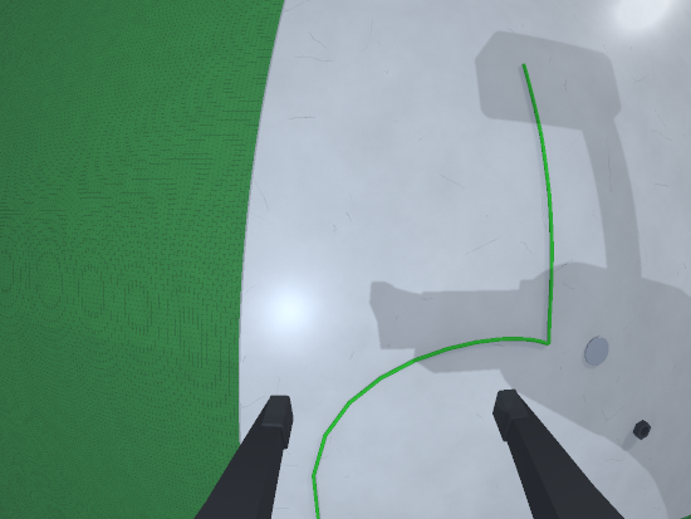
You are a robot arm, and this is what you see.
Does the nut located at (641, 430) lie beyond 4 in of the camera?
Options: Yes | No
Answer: Yes
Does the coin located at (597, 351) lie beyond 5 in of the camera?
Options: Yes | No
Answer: Yes
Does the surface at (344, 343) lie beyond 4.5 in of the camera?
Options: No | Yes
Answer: Yes
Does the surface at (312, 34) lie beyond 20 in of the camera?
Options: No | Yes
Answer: No
